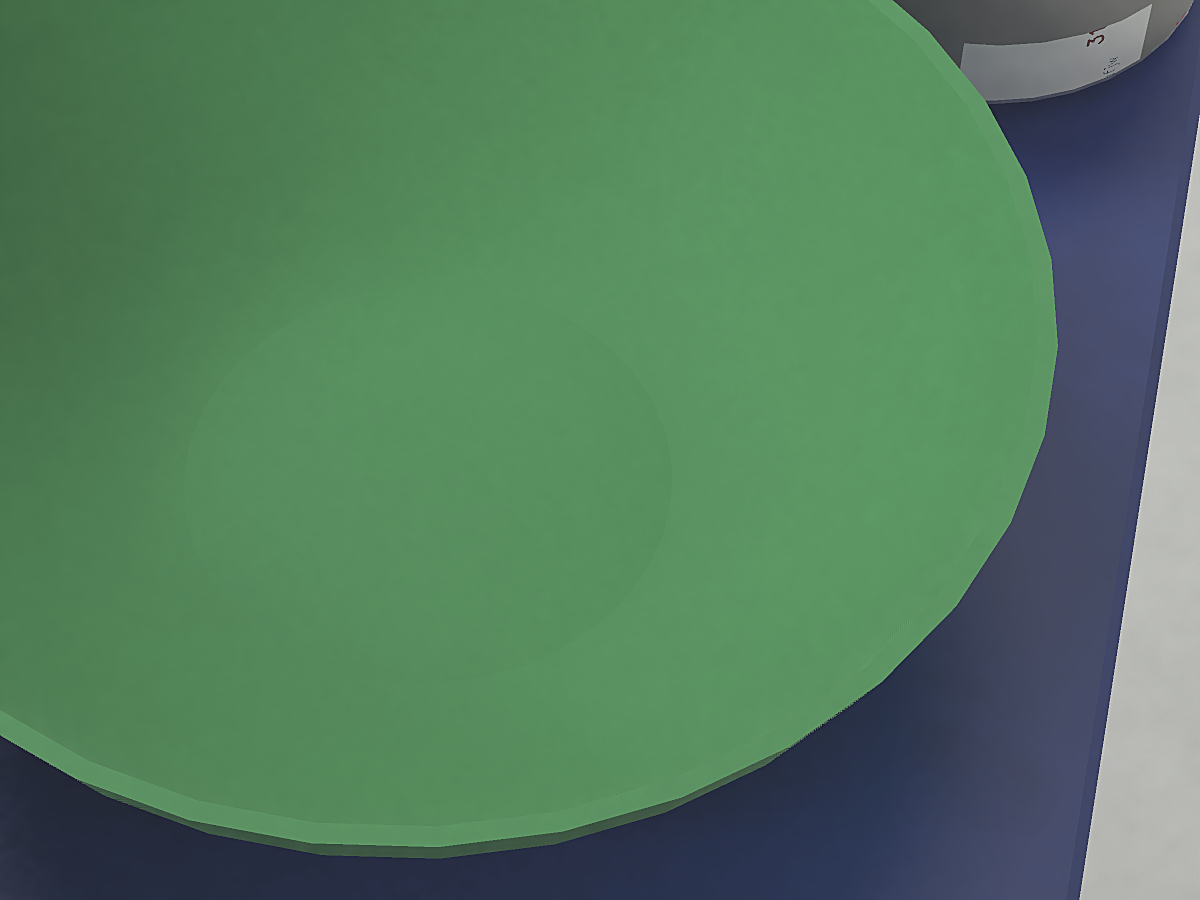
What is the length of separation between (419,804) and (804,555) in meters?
0.073

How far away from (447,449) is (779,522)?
5.4 cm

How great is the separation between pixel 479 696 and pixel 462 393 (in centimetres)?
5.7

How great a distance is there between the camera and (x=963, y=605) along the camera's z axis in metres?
0.483

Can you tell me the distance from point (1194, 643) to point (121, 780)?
124.5 cm

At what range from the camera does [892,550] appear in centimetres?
45.7

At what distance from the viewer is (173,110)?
1.670 ft

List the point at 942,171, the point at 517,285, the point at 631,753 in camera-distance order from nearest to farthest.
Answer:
the point at 631,753 → the point at 942,171 → the point at 517,285

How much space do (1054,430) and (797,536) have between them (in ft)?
0.174

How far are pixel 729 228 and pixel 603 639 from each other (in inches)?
2.98

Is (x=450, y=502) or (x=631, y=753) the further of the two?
(x=450, y=502)

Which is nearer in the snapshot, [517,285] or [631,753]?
[631,753]

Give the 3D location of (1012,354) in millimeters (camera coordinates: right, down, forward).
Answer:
(60, -14, 454)

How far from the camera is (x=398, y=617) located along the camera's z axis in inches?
18.71

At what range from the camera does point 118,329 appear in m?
0.500

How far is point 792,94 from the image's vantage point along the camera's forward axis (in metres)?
0.501

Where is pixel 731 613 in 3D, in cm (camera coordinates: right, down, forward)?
(2.0, 2.5, 47.1)

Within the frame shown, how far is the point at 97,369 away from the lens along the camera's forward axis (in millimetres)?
496

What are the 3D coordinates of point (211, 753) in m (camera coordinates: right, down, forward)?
(-0.055, 0.043, 0.448)

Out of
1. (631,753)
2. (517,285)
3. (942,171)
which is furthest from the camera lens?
(517,285)

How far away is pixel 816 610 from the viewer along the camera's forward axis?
459 mm

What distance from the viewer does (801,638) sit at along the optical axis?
1.496ft

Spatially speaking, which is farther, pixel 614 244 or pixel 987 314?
pixel 614 244
